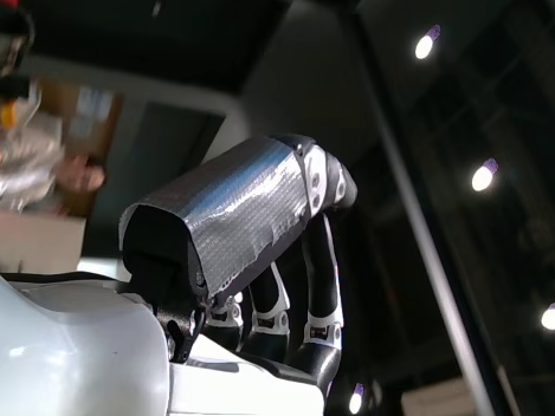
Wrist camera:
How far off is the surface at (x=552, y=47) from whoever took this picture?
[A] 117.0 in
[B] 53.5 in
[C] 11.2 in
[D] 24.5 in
[A] 117.0 in
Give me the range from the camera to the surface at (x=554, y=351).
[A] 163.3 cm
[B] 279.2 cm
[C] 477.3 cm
[B] 279.2 cm
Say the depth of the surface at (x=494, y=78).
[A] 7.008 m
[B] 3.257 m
[B] 3.257 m
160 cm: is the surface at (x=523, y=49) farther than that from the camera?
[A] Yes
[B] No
[A] Yes
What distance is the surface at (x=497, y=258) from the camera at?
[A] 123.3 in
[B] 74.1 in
[A] 123.3 in
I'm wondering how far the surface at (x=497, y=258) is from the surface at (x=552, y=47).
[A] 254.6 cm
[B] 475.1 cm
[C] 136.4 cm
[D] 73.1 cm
[C] 136.4 cm
